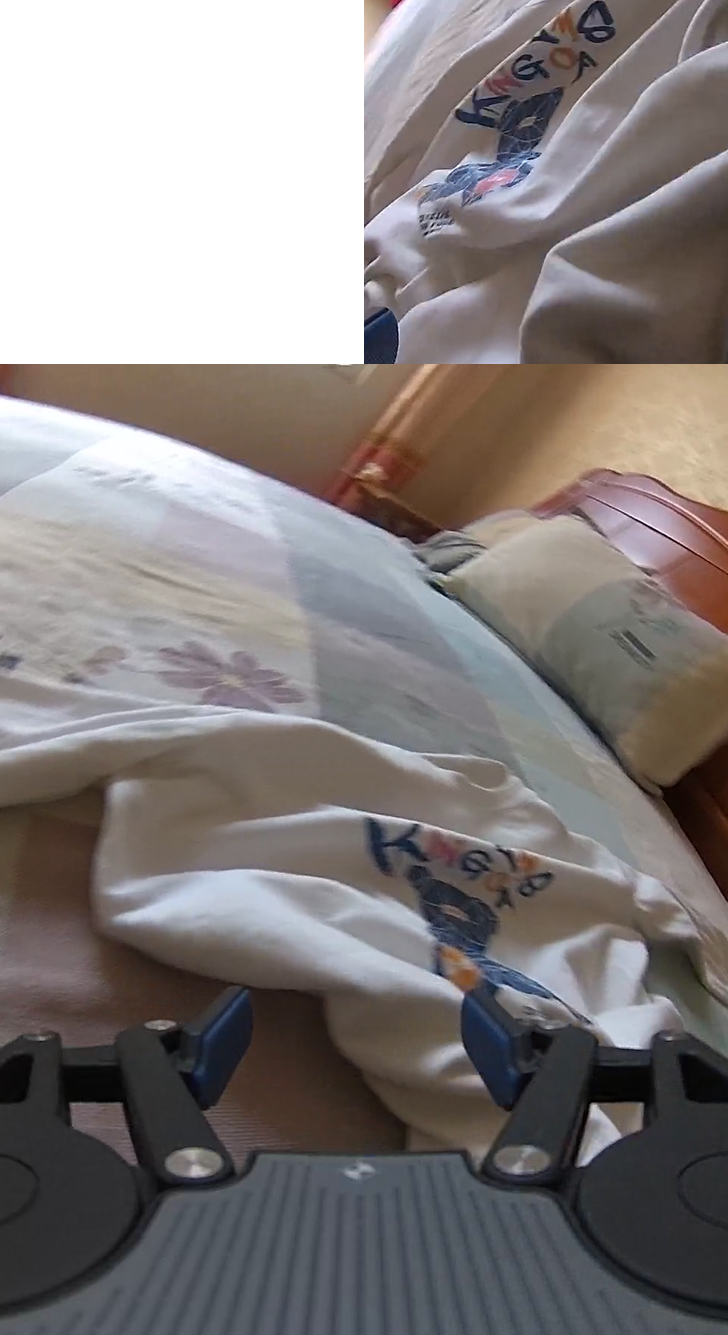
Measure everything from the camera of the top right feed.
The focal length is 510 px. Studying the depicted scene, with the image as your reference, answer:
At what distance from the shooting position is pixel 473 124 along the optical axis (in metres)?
0.319

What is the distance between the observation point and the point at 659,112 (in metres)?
0.157

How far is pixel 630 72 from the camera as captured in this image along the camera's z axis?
20.0 cm

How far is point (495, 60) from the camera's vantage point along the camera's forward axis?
0.362m

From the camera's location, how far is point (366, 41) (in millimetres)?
2457

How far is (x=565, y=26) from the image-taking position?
0.266 meters

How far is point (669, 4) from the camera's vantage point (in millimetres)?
234

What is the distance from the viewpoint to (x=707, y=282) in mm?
126
